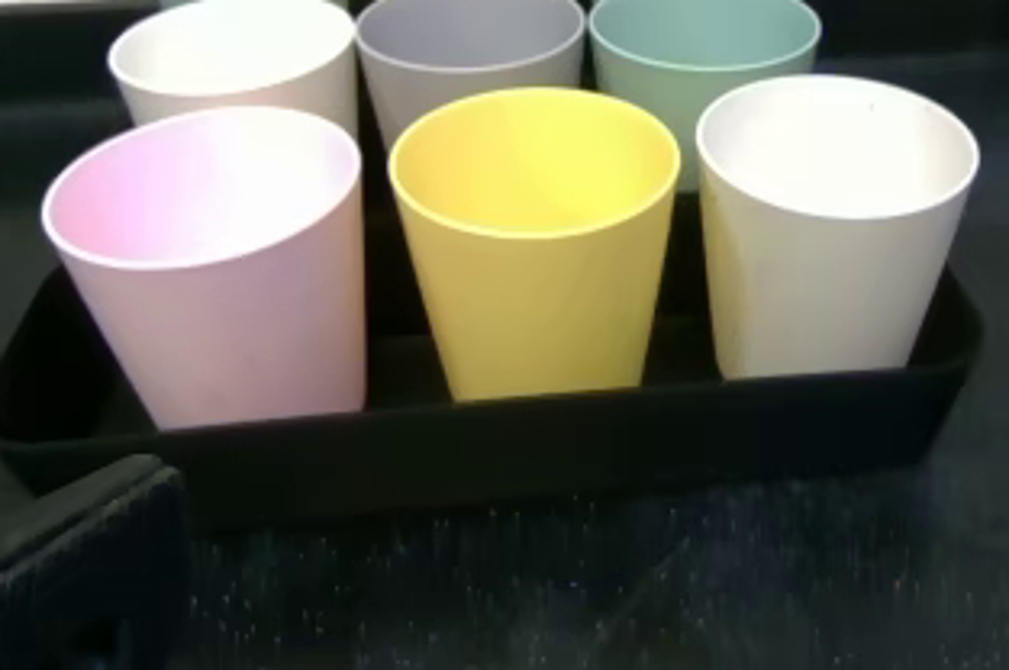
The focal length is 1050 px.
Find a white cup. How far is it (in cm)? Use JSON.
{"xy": [836, 159], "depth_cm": 30.4}
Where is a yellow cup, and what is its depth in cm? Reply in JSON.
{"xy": [536, 169], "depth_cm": 30.5}
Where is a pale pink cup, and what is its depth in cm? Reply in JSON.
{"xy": [198, 217], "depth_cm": 29.0}
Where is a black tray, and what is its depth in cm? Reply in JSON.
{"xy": [688, 430], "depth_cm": 27.5}
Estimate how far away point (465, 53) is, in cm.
37.6
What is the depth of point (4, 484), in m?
0.291
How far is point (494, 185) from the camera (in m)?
0.305
